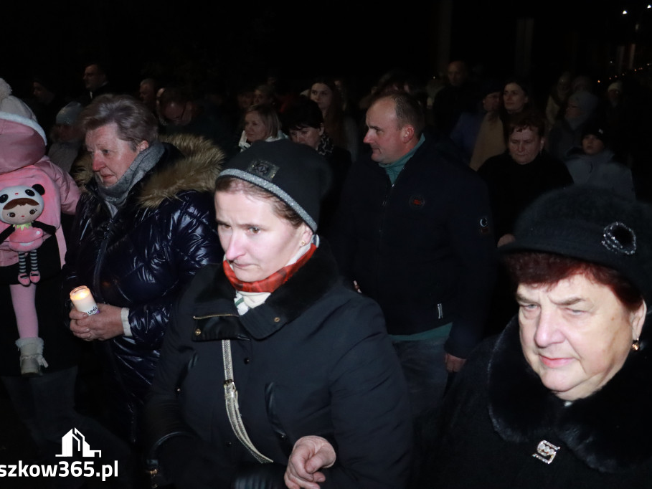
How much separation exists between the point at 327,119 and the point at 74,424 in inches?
171

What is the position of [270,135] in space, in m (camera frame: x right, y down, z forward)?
(-0.52, -1.02, 5.70)

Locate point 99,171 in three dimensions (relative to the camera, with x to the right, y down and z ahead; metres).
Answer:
(-1.04, -0.34, 2.79)

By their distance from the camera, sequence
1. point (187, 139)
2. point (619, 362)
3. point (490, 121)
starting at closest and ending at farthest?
1. point (619, 362)
2. point (187, 139)
3. point (490, 121)

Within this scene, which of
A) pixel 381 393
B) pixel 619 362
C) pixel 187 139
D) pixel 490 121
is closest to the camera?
pixel 619 362

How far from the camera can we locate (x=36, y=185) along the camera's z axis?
10.7 ft

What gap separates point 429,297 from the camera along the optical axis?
3.21m

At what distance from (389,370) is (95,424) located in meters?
2.16

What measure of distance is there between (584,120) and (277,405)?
6.38 m

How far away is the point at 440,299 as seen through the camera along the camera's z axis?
3.25m

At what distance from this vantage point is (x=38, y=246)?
10.7 ft

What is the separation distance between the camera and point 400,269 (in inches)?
127

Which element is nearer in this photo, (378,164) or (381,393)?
(381,393)

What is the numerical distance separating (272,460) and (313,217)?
770mm

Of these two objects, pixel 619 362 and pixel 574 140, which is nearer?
pixel 619 362

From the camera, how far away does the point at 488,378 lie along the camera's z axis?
175cm

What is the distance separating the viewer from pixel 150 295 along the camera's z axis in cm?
267

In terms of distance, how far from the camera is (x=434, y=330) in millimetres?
3291

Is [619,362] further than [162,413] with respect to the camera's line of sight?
No

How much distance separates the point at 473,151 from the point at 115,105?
4949mm

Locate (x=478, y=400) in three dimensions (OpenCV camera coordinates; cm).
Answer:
(45, 46, 180)

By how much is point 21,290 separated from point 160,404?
62.9 inches

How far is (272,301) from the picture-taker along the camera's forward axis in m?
1.85
